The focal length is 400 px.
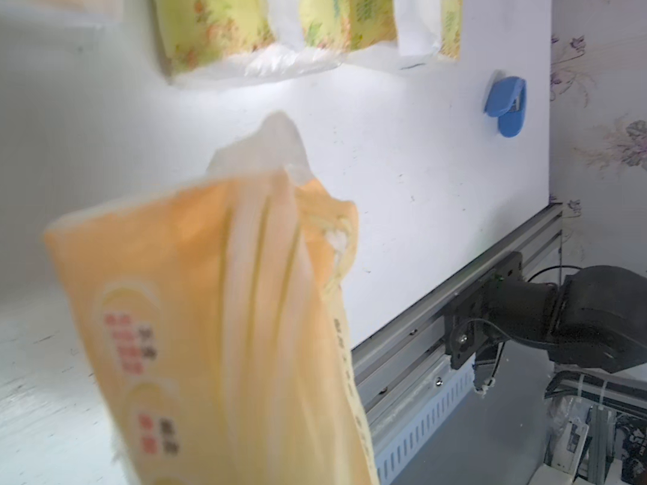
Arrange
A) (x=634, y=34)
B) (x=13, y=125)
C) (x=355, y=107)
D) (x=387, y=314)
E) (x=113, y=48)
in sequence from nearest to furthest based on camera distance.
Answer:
(x=13, y=125) → (x=113, y=48) → (x=355, y=107) → (x=387, y=314) → (x=634, y=34)

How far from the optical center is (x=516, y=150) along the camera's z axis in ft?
1.82

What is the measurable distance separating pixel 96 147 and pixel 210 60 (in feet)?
0.20

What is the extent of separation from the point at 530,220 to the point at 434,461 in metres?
0.36

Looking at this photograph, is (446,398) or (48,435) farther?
(446,398)

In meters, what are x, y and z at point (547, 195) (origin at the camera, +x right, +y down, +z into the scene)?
(0.336, -0.065, 0.672)

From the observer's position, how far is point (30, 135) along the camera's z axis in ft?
0.48

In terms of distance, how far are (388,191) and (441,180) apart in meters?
0.09

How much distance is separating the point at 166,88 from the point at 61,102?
49mm

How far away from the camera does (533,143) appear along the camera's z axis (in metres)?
0.60

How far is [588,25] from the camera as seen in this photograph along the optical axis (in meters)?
0.66

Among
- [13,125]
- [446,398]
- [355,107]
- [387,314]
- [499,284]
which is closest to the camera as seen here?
[13,125]

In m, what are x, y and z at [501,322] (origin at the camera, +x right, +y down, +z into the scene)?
(0.188, 0.082, 0.464)

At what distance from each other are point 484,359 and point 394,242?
0.815ft

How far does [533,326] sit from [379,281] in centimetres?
20.0

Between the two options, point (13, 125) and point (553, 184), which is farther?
point (553, 184)

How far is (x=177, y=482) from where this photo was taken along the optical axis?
0.06m

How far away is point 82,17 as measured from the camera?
0.12m

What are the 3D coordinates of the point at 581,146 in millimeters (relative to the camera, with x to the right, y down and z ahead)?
(399, -140, 703)

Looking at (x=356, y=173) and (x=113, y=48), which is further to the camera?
(x=356, y=173)

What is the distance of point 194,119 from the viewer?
0.20m

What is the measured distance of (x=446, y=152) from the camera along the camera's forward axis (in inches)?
16.23

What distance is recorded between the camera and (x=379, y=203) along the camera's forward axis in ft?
1.09
